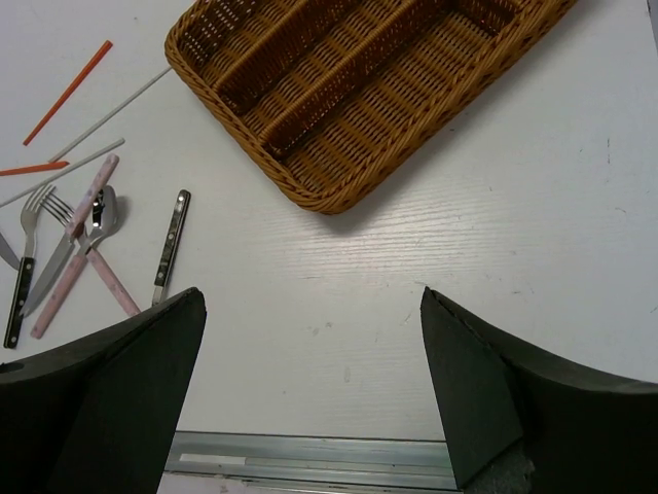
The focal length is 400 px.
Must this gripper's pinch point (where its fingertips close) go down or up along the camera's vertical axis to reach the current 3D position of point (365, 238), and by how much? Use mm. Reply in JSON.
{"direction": "up", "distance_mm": 32}

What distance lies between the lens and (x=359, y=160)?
0.417 m

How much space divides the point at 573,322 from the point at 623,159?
0.515 ft

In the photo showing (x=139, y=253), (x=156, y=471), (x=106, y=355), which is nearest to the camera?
(x=106, y=355)

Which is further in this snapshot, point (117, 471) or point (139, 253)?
point (139, 253)

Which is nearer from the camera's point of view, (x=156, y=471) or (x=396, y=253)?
(x=156, y=471)

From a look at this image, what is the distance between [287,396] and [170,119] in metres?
0.363

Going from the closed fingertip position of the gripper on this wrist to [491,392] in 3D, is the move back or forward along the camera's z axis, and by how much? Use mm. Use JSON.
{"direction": "back", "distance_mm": 63}

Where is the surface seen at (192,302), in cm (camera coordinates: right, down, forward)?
(-4.6, 1.6, 13.5)

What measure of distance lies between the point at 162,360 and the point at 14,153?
62.4 centimetres

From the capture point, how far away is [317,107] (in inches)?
16.18

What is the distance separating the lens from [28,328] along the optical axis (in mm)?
505

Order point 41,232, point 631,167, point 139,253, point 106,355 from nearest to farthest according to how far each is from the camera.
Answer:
point 106,355
point 631,167
point 139,253
point 41,232

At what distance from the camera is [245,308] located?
432mm

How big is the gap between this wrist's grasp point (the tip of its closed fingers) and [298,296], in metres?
0.272

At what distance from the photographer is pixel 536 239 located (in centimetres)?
36.9

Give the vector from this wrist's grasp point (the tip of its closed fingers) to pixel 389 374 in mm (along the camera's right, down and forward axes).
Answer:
(63, 98, 233)

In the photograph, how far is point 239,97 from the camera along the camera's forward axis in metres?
0.446

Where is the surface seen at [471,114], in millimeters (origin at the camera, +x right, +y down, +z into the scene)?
(143, -140, 404)

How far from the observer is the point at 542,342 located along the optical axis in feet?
1.158

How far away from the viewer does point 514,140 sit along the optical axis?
15.30 inches

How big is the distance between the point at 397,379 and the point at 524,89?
12.19 inches

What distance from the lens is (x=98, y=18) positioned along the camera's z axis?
56.7 cm

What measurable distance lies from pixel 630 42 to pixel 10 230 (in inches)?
29.73

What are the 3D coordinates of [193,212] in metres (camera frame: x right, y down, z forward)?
(-0.158, -0.048, 0.470)

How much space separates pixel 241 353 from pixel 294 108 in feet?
0.839

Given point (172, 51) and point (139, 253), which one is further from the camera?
point (139, 253)
